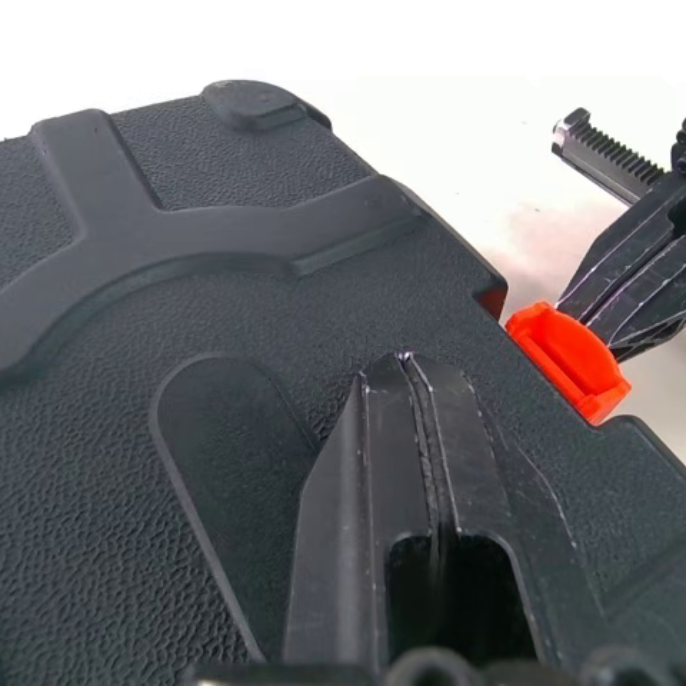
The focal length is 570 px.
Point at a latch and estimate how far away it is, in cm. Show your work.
Location: (566, 359)
Endpoints: (526, 308), (616, 405)
Apparent size = sqrt((616 - 526)^2 + (405 - 308)^2) = 132 px
True size ≈ 2.8 cm
Depth = focal length * true size / apparent size = 570 * 2.8 / 132 = 12.1 cm
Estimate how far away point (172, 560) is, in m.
0.085
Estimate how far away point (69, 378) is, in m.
0.103
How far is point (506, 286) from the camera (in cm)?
13.3
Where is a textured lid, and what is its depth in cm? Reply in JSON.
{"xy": [113, 429], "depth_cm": 9.8}
